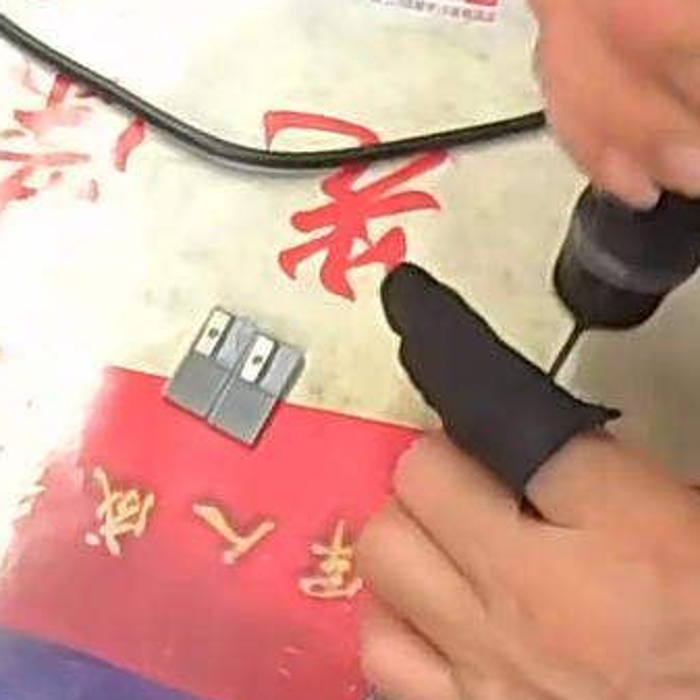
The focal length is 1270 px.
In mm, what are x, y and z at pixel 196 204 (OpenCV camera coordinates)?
(-41, -39, 339)

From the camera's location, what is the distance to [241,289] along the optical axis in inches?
13.11

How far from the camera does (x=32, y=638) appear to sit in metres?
0.30

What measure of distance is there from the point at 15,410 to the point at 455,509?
117 millimetres

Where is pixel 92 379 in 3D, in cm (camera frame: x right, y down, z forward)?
(-6.6, 0.7, 32.1)

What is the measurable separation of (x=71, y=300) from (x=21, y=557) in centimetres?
6.8

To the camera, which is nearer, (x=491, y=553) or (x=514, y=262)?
(x=491, y=553)

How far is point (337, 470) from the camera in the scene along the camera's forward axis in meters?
0.32

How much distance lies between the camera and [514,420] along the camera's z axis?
0.855 ft

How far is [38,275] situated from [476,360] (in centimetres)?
12.4

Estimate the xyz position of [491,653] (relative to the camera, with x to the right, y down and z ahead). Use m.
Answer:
(0.029, 0.062, 0.262)

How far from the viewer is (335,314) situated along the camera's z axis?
0.33 metres

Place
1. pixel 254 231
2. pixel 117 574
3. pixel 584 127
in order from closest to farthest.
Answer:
pixel 584 127
pixel 117 574
pixel 254 231

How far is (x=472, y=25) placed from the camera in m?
0.36

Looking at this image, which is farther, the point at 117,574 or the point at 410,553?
the point at 117,574

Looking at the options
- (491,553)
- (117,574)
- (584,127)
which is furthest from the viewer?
(117,574)

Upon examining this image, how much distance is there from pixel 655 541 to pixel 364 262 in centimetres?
12.2

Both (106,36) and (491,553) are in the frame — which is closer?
(491,553)

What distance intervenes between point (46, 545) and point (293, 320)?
0.09 m

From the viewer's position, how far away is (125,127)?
343 mm

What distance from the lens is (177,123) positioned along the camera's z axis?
0.34 metres

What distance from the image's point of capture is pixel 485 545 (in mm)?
265

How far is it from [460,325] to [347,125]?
93 millimetres
